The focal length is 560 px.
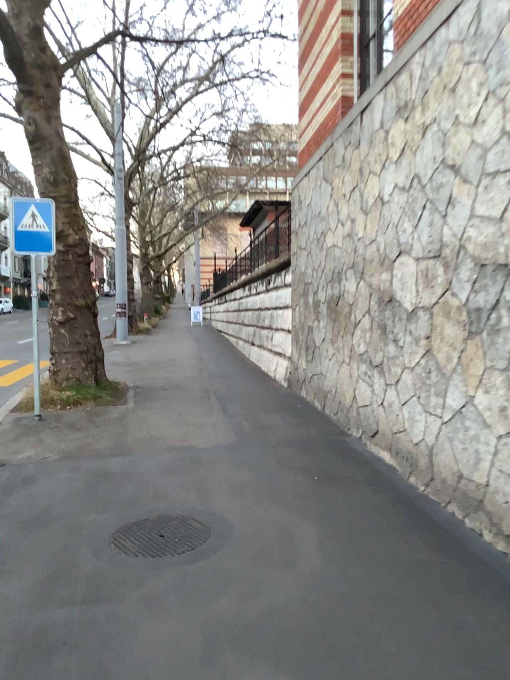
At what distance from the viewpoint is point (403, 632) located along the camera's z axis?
103 inches

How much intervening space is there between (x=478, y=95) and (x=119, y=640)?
374 centimetres

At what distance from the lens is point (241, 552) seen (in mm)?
3482

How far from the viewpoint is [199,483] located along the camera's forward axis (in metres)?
4.77

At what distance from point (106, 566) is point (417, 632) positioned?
1.80 metres

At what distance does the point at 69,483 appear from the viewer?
4.78m

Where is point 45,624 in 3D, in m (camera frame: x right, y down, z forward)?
(-1.03, 1.44, 2.77)

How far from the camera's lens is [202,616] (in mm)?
2799

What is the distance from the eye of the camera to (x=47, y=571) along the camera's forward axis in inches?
130

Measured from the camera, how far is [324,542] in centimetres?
360

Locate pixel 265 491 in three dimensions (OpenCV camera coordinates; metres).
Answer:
(0.09, 1.28, 4.53)

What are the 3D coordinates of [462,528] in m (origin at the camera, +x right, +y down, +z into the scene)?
(1.37, 1.29, 3.69)

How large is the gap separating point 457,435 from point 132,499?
98.5 inches

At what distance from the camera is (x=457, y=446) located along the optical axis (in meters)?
4.00

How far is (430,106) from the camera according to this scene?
4.36 metres

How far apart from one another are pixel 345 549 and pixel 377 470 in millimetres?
1606
